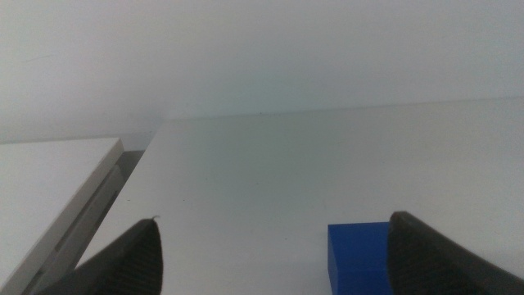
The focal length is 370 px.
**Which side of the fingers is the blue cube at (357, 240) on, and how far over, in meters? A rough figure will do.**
Right 0.07m

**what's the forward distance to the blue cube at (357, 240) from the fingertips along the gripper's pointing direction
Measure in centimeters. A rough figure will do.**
14cm

